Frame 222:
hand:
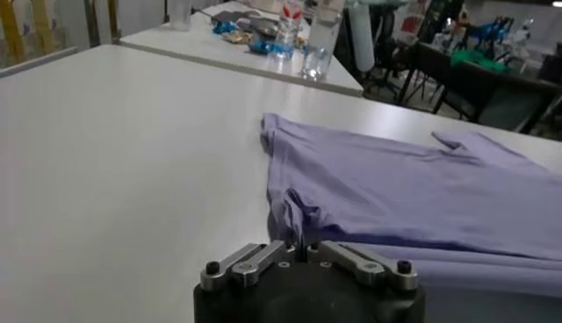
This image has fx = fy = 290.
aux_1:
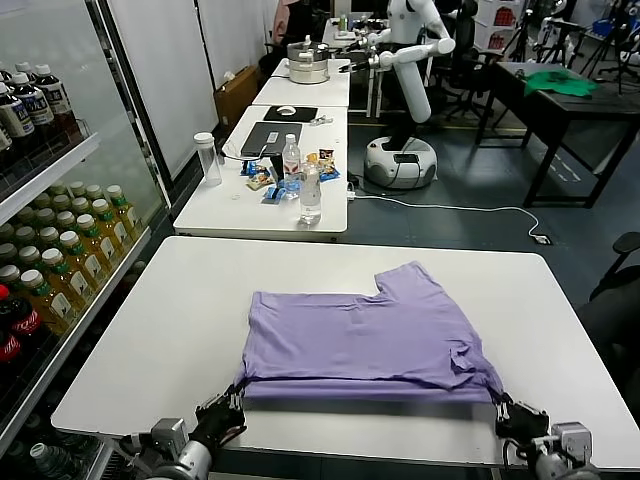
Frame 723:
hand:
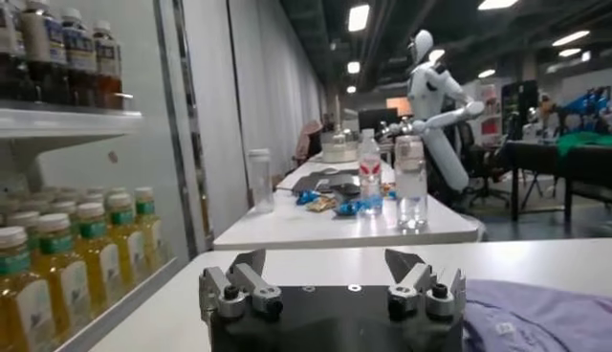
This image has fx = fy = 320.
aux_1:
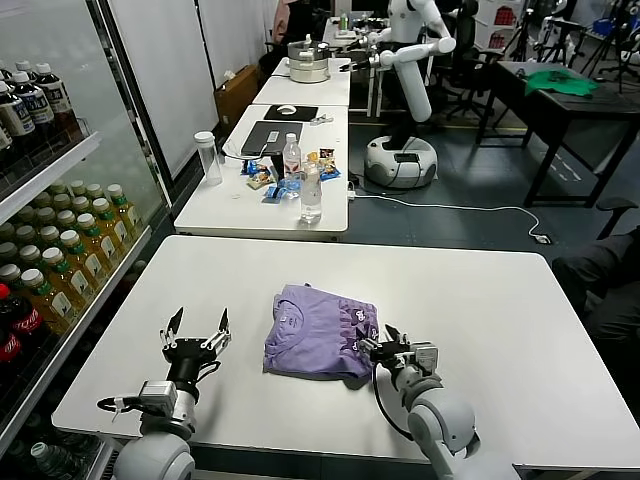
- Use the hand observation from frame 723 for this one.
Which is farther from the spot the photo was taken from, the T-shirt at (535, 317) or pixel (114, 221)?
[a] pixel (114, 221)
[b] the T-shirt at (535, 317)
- a
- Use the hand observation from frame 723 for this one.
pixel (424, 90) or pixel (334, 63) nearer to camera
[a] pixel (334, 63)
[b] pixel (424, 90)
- b
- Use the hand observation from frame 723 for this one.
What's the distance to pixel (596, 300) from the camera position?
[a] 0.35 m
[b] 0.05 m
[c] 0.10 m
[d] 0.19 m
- a
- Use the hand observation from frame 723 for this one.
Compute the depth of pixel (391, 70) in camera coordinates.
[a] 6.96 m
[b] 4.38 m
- a
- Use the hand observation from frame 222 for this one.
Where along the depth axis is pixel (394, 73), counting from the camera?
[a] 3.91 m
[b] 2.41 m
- a
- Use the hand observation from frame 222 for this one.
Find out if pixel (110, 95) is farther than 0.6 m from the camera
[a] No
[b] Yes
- a
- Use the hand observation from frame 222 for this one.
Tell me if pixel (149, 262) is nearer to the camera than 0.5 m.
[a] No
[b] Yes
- b
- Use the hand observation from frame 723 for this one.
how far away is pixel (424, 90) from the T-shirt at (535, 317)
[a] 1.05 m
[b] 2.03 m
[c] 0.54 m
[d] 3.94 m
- b
